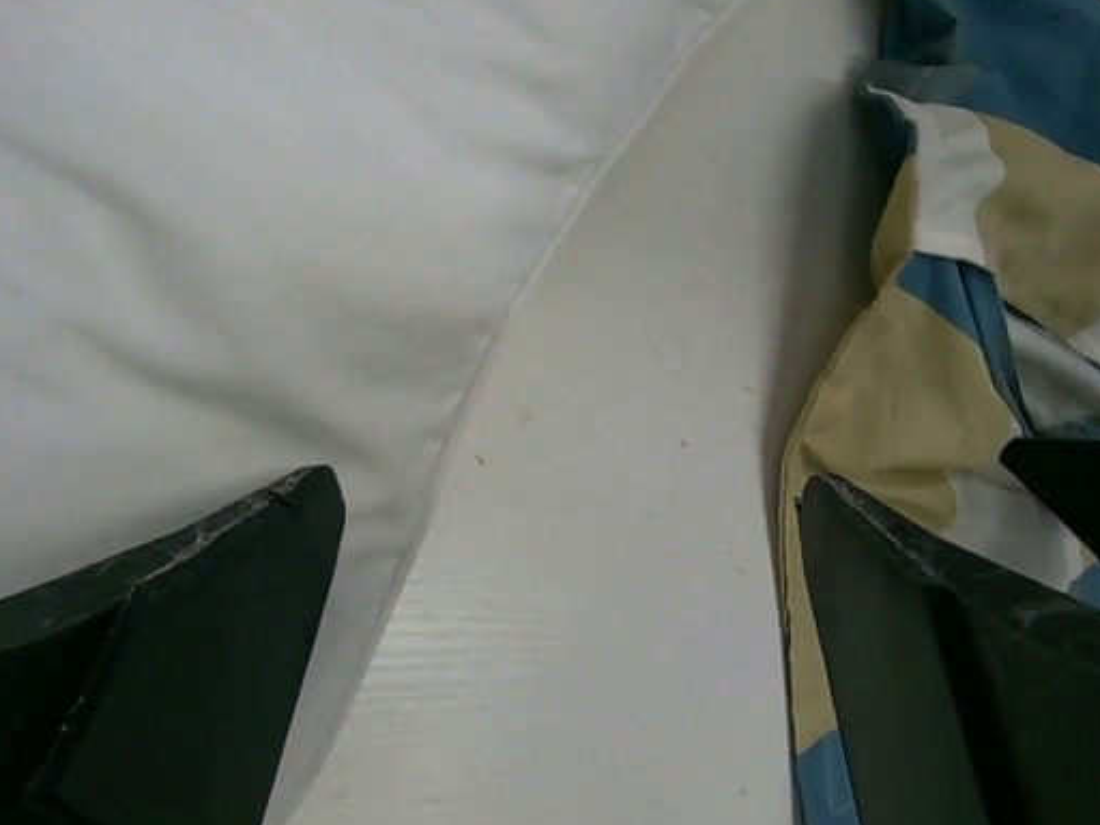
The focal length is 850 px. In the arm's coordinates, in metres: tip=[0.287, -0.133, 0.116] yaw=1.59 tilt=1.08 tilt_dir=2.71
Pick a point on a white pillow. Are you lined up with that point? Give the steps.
White pillow: pixel (271, 127)
Going straight down, the gripper lands at: (350, 466)
Error right in the picture: about -0.044 m
Error up in the picture: about 0.063 m
Picture right, in the arm's axes = (cos(yaw), sin(yaw)) = (cos(1.59), sin(1.59)) = (-0.019, 1.000)
Picture up, in the arm's axes = (-sin(yaw), cos(yaw)) = (-1.000, -0.019)
Move = error right * picture right + error up * picture up = -0.044 * (-0.019, 1.000) + 0.063 * (-1.000, -0.019) = (-0.062, -0.045) m
Goal = tip + move = (0.287, -0.133) + (-0.062, -0.045) = (0.225, -0.178) m
Distance to move = sqrt((-0.062)^2 + (-0.045)^2) = 0.077 m
Lined up (within 0.02 m)? 0.077 >= 0.02, so no
